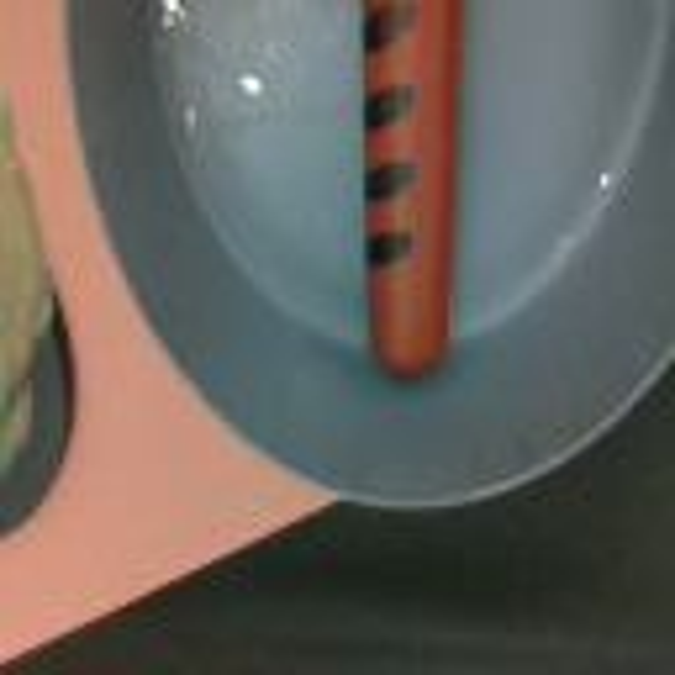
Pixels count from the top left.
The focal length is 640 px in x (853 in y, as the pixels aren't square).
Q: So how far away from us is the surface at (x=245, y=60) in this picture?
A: About 161 mm.
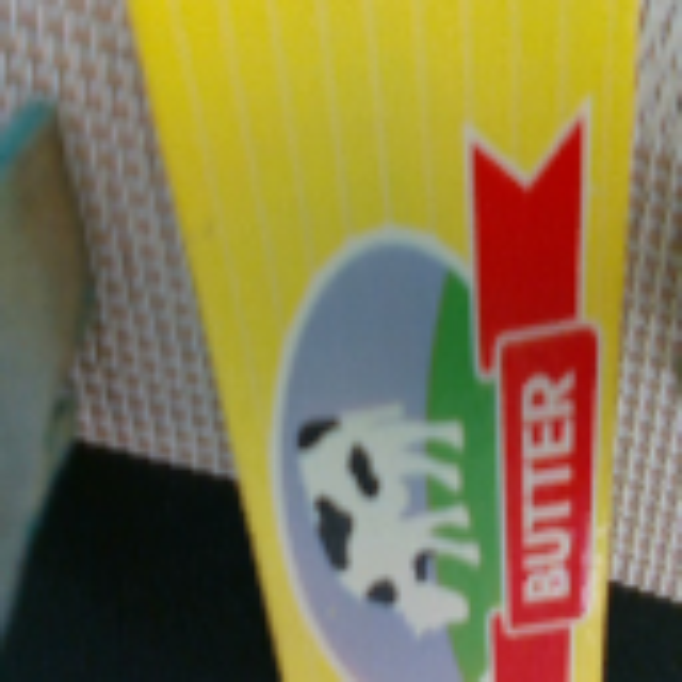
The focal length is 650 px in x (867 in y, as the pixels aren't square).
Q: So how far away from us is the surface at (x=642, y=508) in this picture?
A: About 80 mm.
